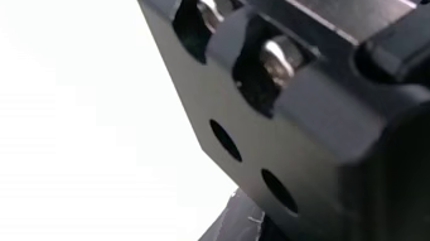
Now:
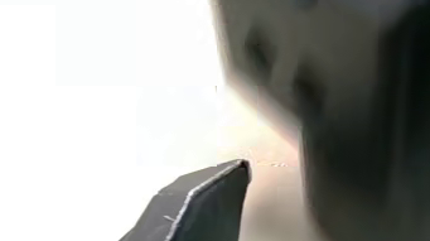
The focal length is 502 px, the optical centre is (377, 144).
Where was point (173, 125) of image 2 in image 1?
[139, 177]
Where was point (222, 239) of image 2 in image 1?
on the gripper
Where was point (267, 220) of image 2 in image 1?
out of view
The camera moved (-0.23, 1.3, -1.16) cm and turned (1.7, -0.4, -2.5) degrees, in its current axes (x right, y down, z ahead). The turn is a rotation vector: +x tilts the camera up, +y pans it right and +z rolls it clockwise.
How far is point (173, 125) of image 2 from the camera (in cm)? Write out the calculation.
Same point in image 1: (139, 177)
Lens distortion: small
Without the rotation = (139, 177) rotated by (-1.7, 0.4, 2.5) degrees = (141, 182)
Shift in y = 182 - 125 = 57 px
Pixels from centre = 182 - 144 = 38 px
Depth = (focal length * move down - pixels from centre * move ahead) / shift = (502 * 1.3 - 38 * (-1.16)) / 57 = (652.6 - (-44.08)) / 57 = 696.68 / 57 = 12.2 cm
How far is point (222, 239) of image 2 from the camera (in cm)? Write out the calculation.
Same point in image 1: it moves with the camera, so can't triangulate
Depth ≈ 8.6 cm
